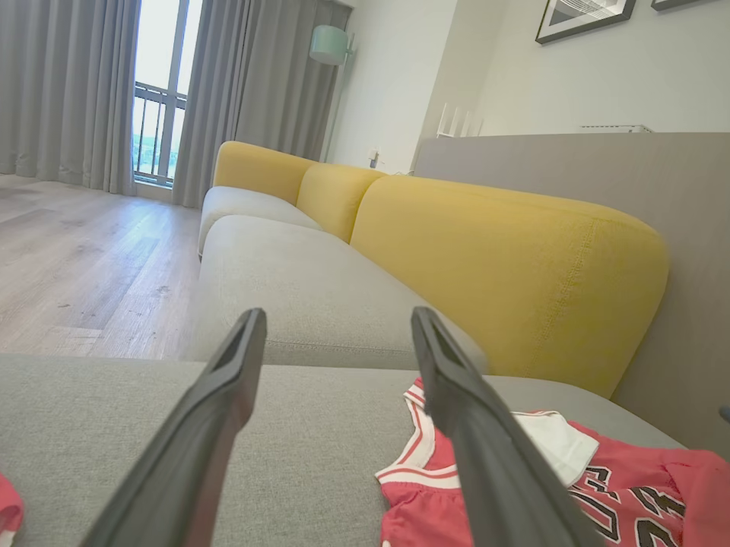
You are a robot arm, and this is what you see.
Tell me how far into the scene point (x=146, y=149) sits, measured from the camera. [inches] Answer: Around 126.9in.
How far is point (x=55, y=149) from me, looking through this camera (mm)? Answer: Around 2836mm.
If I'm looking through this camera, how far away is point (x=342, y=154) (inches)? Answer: Around 119.0in.
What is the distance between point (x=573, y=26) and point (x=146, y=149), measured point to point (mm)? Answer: Around 3269mm.
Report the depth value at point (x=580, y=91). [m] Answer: Around 1.454m.
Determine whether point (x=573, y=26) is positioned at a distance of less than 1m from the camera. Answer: No.
